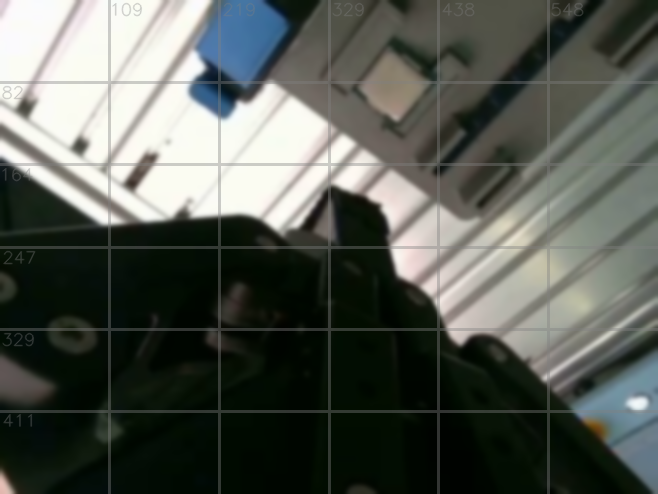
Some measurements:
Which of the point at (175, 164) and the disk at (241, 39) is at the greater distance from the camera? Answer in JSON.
{"value": "point at (175, 164)"}
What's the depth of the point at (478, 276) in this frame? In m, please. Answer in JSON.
{"value_m": 0.419}
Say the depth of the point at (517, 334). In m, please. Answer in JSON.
{"value_m": 0.444}
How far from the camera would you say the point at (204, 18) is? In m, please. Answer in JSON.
{"value_m": 0.335}
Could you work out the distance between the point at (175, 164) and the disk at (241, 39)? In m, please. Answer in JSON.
{"value_m": 0.209}
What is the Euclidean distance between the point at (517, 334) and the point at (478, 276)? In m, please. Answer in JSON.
{"value_m": 0.064}
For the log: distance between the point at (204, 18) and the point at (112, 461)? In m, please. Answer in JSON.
{"value_m": 0.319}
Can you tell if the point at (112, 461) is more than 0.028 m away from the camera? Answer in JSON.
{"value": true}
